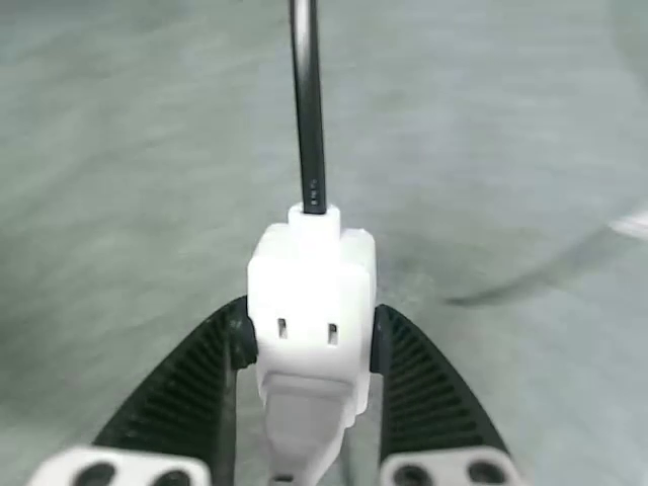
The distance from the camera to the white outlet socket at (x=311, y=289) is 5 inches.
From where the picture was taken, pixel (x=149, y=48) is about 8 inches away.
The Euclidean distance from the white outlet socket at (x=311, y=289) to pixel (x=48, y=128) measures 6 inches.
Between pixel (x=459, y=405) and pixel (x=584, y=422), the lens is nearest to pixel (x=459, y=405).
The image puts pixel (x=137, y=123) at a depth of 8 inches.
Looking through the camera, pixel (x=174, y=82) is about 8 inches away.
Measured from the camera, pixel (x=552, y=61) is 9 inches away.
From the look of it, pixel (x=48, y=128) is 8 inches from the camera.
